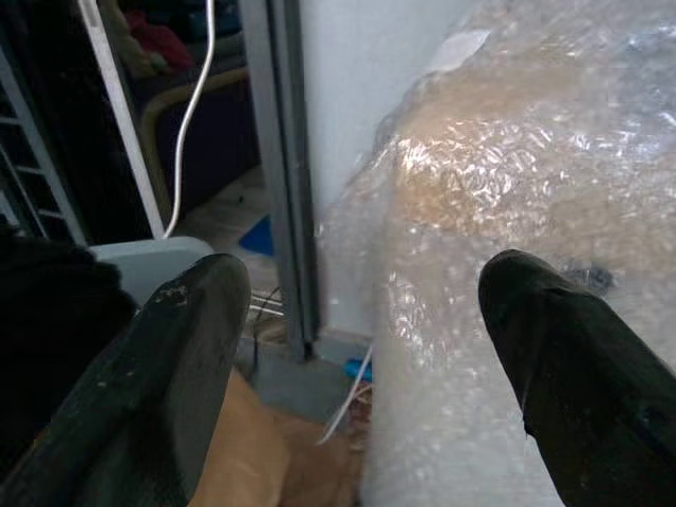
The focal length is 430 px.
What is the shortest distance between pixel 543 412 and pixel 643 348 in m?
0.021

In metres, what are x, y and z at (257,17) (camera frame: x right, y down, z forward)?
(-0.138, -0.376, 0.680)

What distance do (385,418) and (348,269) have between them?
0.105m

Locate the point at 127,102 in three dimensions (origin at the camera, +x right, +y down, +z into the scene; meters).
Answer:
(-0.523, -0.363, 1.031)

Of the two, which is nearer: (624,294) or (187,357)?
(187,357)

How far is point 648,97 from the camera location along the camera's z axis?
0.520 feet

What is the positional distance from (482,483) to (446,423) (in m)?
0.042

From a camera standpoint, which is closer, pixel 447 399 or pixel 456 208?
pixel 456 208

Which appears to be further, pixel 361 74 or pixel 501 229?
pixel 361 74

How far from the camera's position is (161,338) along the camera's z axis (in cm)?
6.4

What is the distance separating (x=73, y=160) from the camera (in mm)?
1101

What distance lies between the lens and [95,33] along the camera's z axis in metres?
0.952

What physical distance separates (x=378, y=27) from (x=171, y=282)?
0.705m

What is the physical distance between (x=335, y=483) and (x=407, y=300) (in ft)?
2.642

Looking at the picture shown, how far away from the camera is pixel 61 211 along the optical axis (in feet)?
3.624

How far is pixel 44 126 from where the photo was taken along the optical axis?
1.008 meters

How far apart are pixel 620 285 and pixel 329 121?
69.0 centimetres

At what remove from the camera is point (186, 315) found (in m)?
0.069

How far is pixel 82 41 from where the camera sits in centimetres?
97.6

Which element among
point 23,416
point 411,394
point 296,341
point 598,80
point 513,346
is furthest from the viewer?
point 296,341

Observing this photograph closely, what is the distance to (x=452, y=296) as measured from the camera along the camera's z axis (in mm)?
210

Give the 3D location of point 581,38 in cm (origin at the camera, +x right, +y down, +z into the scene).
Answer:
(10.1, -9.1, 18.2)

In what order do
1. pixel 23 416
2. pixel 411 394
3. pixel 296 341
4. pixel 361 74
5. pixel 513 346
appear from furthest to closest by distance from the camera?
pixel 296 341 > pixel 361 74 > pixel 411 394 > pixel 23 416 > pixel 513 346
